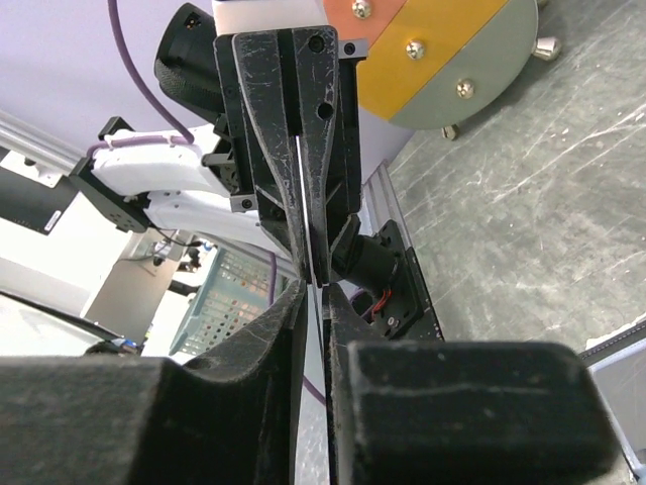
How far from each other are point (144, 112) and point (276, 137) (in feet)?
1.98

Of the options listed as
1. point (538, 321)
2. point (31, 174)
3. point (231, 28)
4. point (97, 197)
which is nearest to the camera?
point (231, 28)

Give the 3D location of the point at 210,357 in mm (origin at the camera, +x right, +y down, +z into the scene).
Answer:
(-24, 23, 77)

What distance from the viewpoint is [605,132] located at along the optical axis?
0.34 m

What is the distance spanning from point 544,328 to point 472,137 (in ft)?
0.98

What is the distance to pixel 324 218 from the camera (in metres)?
0.17

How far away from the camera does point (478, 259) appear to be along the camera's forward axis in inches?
15.86

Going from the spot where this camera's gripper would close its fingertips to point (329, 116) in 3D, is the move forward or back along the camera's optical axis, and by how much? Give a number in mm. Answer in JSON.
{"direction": "forward", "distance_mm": 38}

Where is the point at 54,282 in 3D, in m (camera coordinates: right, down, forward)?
(-1.964, 0.303, 2.788)

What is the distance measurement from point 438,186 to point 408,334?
0.695ft

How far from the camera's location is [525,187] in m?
0.39

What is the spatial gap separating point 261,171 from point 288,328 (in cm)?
12.8

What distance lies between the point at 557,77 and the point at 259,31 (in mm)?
373

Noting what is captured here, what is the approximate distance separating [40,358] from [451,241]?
1.491 feet

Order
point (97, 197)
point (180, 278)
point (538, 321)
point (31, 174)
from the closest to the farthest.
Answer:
1. point (538, 321)
2. point (97, 197)
3. point (31, 174)
4. point (180, 278)

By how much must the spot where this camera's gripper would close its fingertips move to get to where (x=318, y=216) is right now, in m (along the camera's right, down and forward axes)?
(-0.002, -0.027, 0.019)

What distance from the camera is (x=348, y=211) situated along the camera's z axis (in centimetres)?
22.7

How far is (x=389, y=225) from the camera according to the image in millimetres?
591

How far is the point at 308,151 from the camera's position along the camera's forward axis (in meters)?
0.18

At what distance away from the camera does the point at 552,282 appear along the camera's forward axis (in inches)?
12.35

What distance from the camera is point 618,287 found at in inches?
10.52

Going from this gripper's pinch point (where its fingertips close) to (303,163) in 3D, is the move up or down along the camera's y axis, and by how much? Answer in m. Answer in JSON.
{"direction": "up", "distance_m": 0.051}

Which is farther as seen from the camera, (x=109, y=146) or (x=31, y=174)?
(x=31, y=174)

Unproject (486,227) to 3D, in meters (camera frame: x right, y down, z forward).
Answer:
(0.163, -0.012, 0.415)

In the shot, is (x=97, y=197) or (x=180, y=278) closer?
(x=97, y=197)

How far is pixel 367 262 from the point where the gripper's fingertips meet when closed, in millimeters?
348

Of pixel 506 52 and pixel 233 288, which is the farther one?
pixel 233 288
